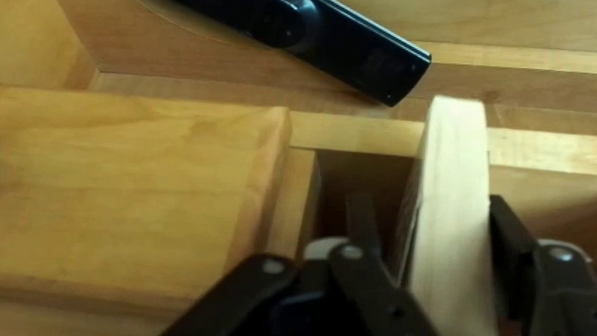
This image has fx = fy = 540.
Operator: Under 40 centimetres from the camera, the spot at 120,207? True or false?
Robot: true
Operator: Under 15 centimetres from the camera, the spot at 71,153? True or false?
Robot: false
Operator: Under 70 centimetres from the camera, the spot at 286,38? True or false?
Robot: true
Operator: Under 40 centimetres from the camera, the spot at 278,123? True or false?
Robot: true
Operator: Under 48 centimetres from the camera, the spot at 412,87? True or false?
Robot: true
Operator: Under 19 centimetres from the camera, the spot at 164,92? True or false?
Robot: false
